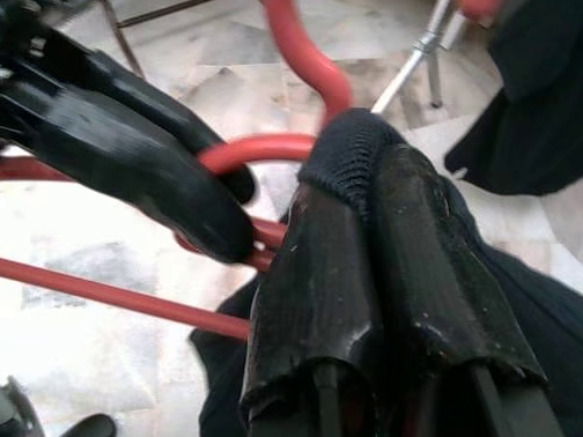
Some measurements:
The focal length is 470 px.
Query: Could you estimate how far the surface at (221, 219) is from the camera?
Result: Roughly 13.4 cm
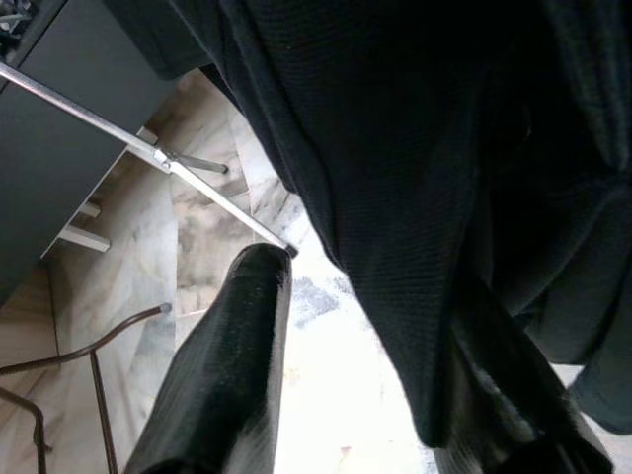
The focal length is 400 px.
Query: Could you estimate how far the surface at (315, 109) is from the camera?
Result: Roughly 7.3 cm
